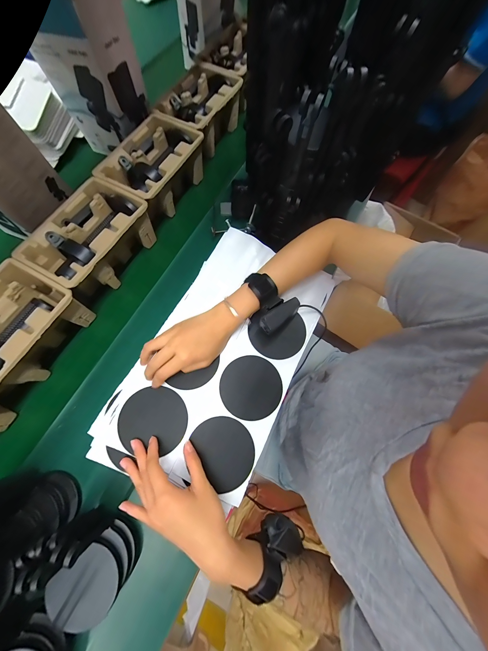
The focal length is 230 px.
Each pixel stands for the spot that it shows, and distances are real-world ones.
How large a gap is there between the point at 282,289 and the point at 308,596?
445 millimetres

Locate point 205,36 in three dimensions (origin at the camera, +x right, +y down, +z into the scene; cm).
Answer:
(-10.8, -81.7, 65.3)

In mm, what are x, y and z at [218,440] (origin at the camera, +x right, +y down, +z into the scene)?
(-37, 167, 334)

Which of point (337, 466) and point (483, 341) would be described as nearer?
point (483, 341)

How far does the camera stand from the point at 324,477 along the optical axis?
0.870 ft

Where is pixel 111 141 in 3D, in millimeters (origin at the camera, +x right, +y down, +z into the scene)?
(-339, -471, 590)

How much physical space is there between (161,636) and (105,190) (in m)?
0.799

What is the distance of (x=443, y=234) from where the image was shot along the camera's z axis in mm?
1012

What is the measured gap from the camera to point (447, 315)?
0.682 ft

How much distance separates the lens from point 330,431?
0.290 metres

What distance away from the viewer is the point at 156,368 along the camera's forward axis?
1.038 feet

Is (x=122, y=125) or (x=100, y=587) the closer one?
(x=100, y=587)

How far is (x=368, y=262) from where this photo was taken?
1.125ft

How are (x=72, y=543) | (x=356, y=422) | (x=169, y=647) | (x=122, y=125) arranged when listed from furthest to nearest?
(x=169, y=647) > (x=122, y=125) > (x=72, y=543) > (x=356, y=422)

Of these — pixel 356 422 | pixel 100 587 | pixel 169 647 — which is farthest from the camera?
pixel 169 647

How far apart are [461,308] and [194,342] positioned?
283mm

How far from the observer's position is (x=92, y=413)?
1.455ft

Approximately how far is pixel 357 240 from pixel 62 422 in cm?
58.0

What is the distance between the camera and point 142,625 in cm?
36.5

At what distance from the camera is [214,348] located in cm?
33.0

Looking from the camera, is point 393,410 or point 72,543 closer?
point 393,410

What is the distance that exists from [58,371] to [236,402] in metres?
0.383

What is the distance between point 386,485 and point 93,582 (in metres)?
0.421
